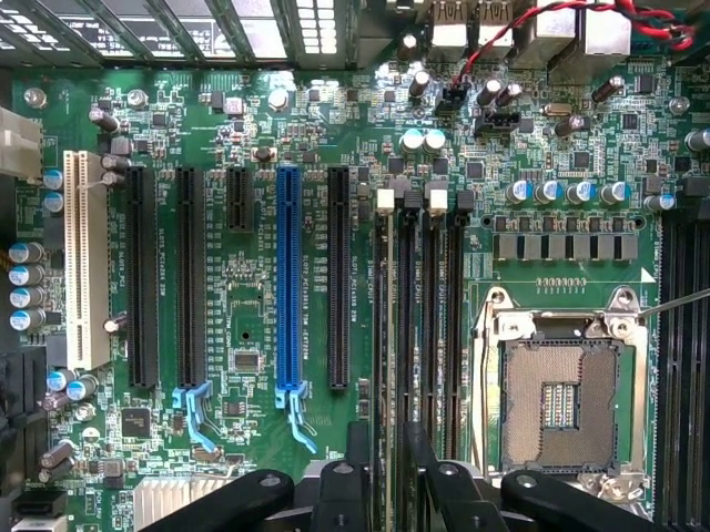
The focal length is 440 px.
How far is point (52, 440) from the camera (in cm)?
18.6
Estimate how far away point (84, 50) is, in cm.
17.0
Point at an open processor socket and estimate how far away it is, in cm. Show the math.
Position in the image: (571, 405)
Opposite edges: (473, 394), (646, 394)
Span in pixels = 646 − 473 = 173 px
True span ≈ 7.8 cm
Depth = focal length × true span ÷ span in pixels = 440 × 7.8 ÷ 173 = 19.8 cm
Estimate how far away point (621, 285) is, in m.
0.189
